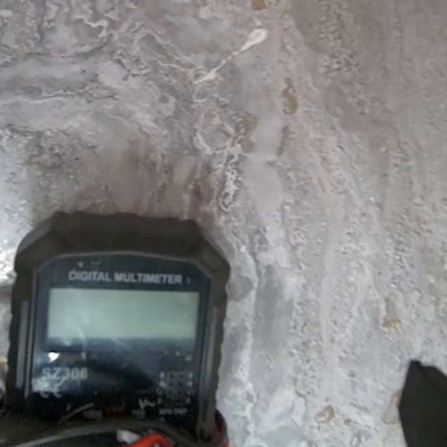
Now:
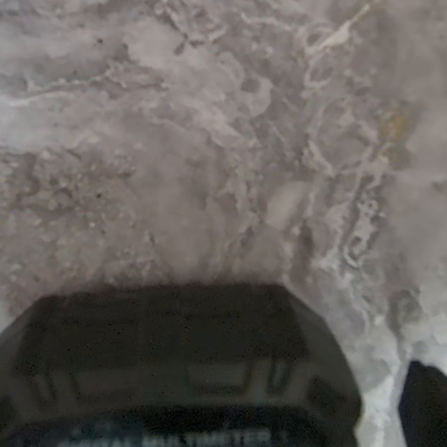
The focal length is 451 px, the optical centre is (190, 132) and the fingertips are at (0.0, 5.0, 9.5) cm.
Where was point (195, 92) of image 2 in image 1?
[133, 101]
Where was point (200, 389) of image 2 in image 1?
[147, 249]
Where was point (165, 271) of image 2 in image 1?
[113, 208]
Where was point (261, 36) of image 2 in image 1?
[169, 73]
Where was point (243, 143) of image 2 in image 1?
[160, 131]
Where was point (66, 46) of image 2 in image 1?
[65, 73]
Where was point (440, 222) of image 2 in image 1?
[274, 186]
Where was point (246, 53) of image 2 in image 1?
[161, 82]
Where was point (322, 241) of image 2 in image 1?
[206, 194]
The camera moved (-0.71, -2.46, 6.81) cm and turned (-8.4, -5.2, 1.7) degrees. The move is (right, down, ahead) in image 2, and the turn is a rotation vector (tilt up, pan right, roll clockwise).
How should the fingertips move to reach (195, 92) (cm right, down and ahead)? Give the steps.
Same point in image 1: (133, 101)
Lens distortion: small
With the camera's turn undone = (133, 101) rotated by (8.4, 5.2, -1.7) degrees = (172, 35)
Parallax in y = 35 - 92 = -57 px
Pixels from centre = 35 - 132 = -97 px
Depth = (focal length × move down - pixels from centre × move ahead) / parallax = (451 × (-2.46) - (-97) × 6.81) / (-57) = (-1109.46 - (-660.57)) / (-57) = -448.89 / (-57) = 7.9 cm
Right of the camera = (x - centre x) × depth / focal length = (195 - 190) × 7.9 / 451 = 0.1 cm
Down from the camera = (y - centre y) × depth / focal length = (92 - 132) × 7.9 / 451 = -0.7 cm
From the fingertips = (right, down, depth) - fingertips = (0.1, -0.7, 7.9) - (0.0, 5.0, 9.5) = (0.1, -5.7, -1.6) cm
Between the fingers? no
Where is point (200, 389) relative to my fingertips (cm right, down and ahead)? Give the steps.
Same point in image 1: (147, 249)
Lens distortion: small
With the camera's turn undone = (147, 249) rotated by (8.4, 5.2, -1.7) degrees = (191, 181)
Parallax in y = 181 - 389 = -208 px
Pixels from centre = 181 - 132 = 49 px
Depth = (focal length × move down - pixels from centre × move ahead) / parallax = (451 × (-2.46) - 49 × 6.81) / (-208) = (-1109.46 - 333.69) / (-208) = -1443.15 / (-208) = 6.9 cm
Right of the camera ≈ 0.2 cm
Down from the camera ≈ 3.7 cm
From the fingertips = (right, down, depth) - fingertips = (0.2, 3.7, 6.9) - (0.0, 5.0, 9.5) = (0.2, -1.3, -2.6) cm
Between the fingers? no
